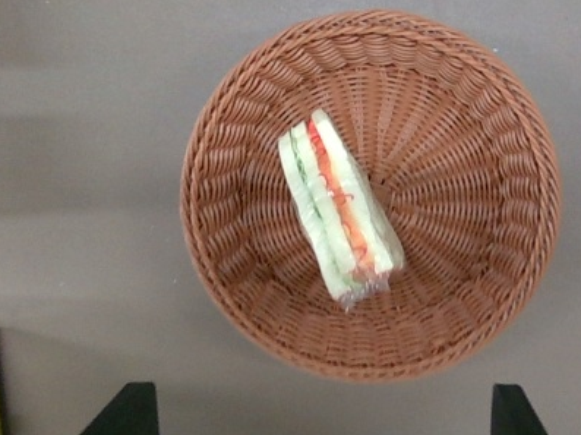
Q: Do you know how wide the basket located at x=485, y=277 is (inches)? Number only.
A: 11.5
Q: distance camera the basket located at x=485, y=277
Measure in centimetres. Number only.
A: 48.1
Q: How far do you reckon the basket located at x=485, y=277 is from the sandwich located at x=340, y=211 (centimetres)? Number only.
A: 15.6
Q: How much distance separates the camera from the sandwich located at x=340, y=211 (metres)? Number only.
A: 0.396
